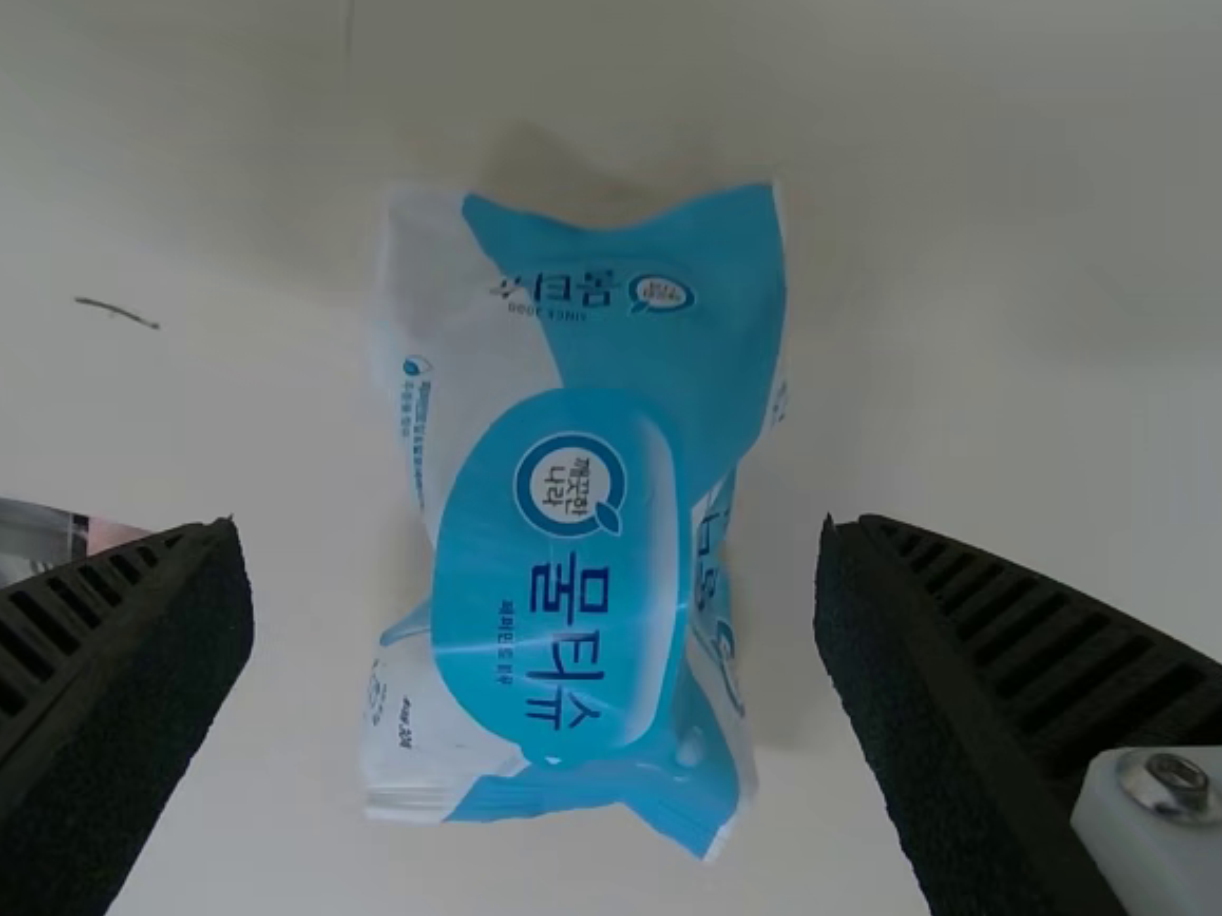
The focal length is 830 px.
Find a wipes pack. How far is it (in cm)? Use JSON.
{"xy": [579, 378], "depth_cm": 15.3}
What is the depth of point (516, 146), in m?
0.20
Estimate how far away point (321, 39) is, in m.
0.20
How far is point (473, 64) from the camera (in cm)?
19.4
